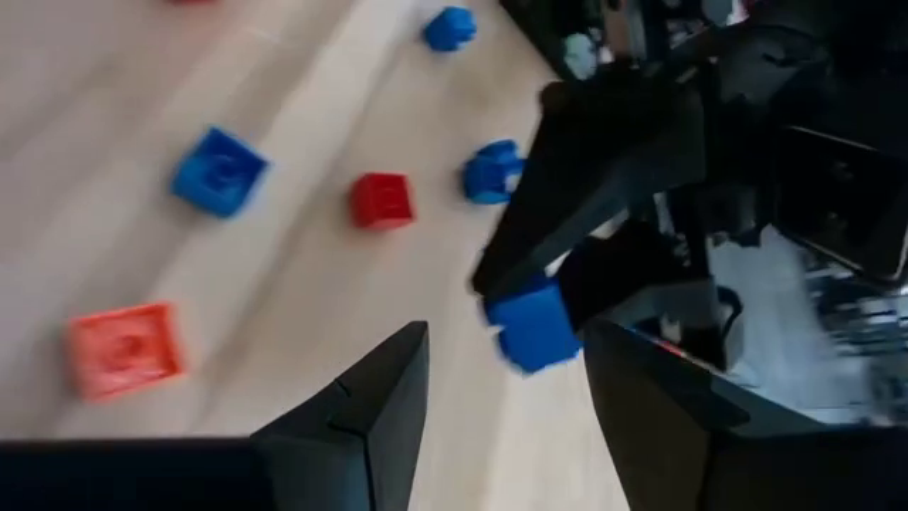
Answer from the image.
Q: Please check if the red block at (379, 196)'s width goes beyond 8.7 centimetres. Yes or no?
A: no
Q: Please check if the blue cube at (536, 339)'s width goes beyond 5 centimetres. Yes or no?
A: no
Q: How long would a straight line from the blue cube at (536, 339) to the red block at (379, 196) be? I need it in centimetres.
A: Close to 16.7 centimetres.
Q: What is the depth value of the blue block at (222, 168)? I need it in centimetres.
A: Estimated at 22.1 centimetres.
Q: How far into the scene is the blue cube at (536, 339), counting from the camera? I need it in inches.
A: Its depth is about 6.0 inches.
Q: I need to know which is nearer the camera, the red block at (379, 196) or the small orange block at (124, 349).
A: The small orange block.
